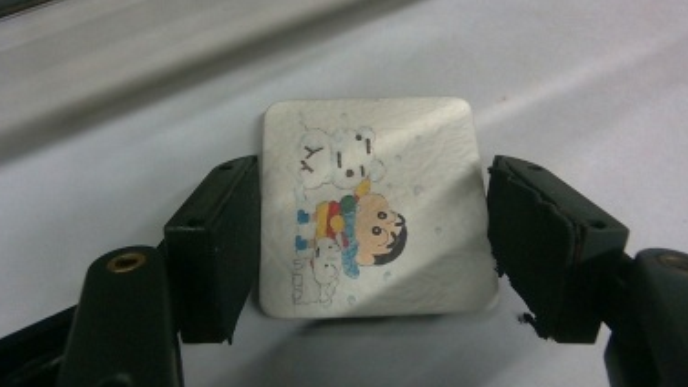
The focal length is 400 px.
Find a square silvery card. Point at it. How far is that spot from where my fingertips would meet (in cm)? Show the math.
Where the fingertips would meet: at (371, 198), depth ≈ 11.4 cm
Square silvery card: at (376, 249), depth ≈ 8.7 cm
Forward = object depth - fingertip depth = 8.7 - 11.4 = -2.7 cm
Right of the fingertips ≈ -0.1 cm
Down from the fingertips ≈ 0.9 cm
Distance = √(forward² + right² + down²) = √((-2.7)² + (-0.1)² + 0.9²) = 2.8 cm
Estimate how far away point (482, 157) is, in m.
0.11
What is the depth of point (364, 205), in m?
0.09
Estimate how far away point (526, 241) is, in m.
0.08
